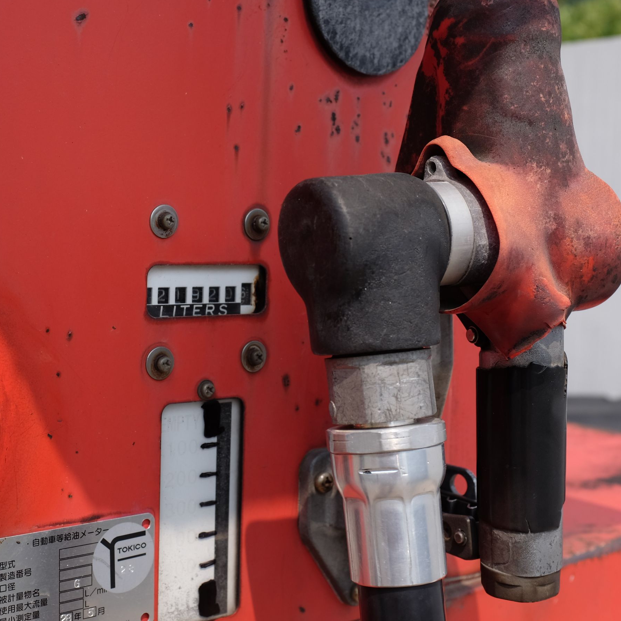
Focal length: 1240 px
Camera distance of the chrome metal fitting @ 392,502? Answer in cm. about 54.7cm
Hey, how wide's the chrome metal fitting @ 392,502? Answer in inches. about 1.7in
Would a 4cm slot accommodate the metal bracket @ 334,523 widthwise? no
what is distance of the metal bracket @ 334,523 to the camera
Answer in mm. about 668mm
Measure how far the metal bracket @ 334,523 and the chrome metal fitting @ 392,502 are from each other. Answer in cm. about 12.6cm
